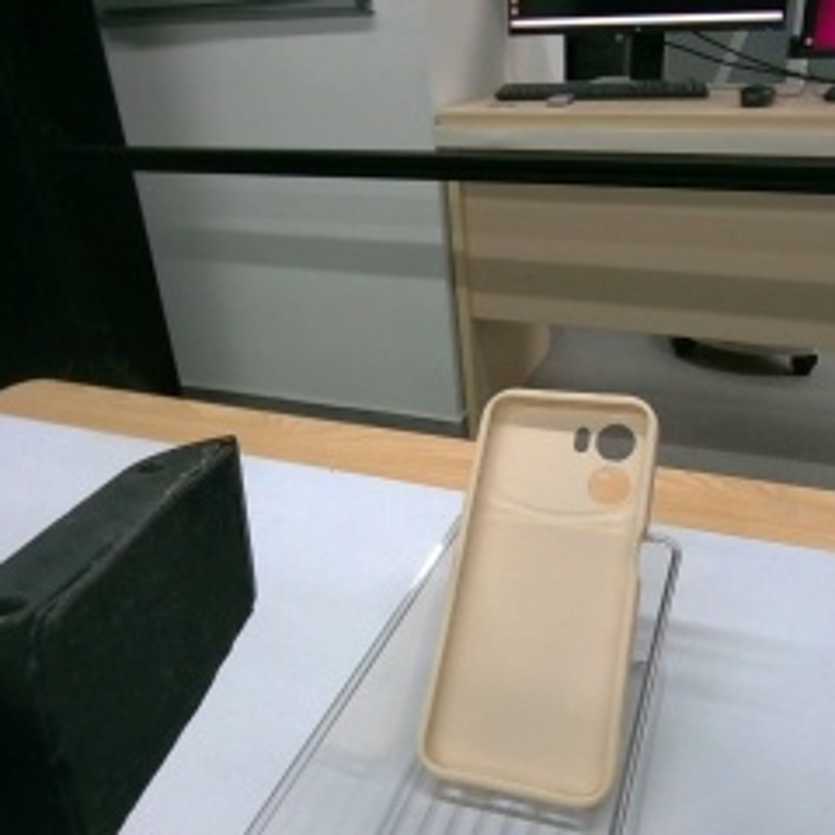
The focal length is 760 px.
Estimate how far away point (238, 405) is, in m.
1.957
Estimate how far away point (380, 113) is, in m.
1.454
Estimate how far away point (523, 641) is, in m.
0.310
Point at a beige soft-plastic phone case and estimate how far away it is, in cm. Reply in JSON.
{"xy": [523, 711], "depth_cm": 29.9}
